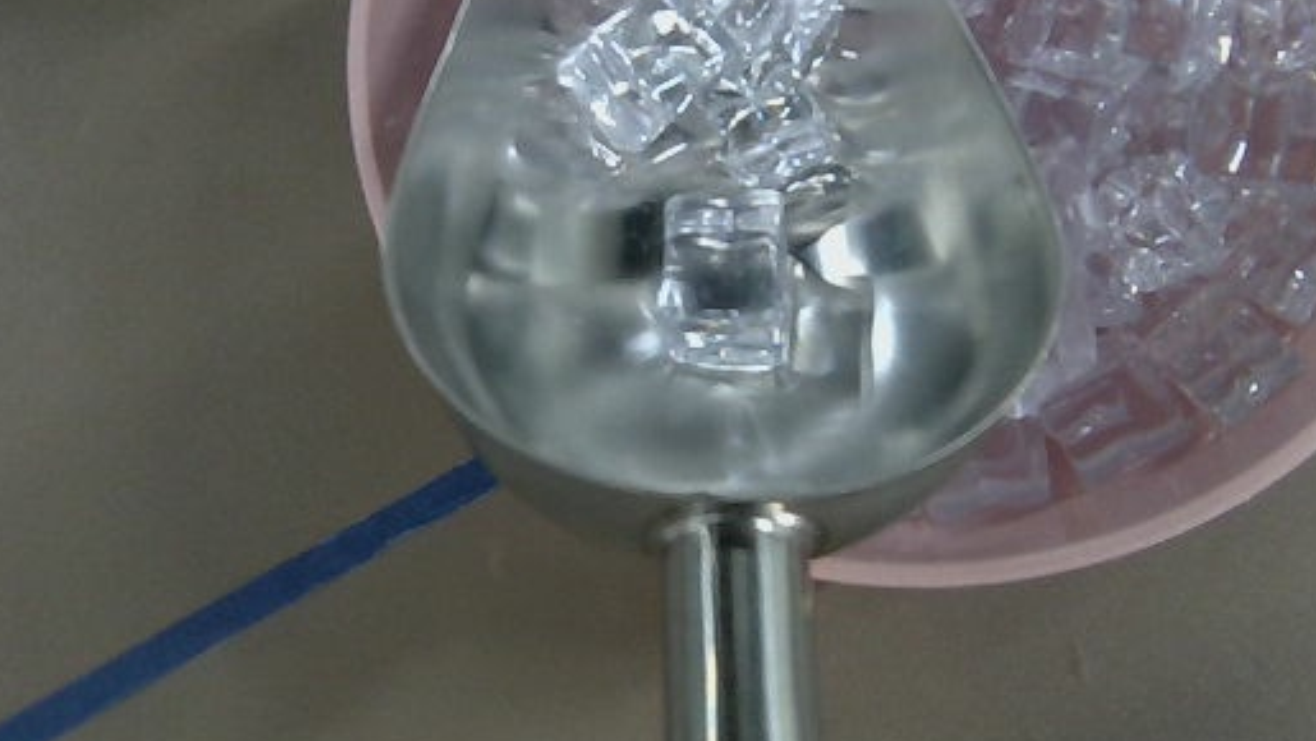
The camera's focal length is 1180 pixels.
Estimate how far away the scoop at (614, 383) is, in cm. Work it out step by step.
Real span: about 7.6 cm
Edges: (391, 305), (924, 492)
Span in the image = sqrt((924 - 391)^2 + (492 - 305)^2) = 565 px
Distance from the camera = focal length * real span / span in the image = 1180 * 7.6 / 565 = 15.9 cm
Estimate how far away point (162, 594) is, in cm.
28.0
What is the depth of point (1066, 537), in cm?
20.5
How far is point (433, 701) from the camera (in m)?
0.27
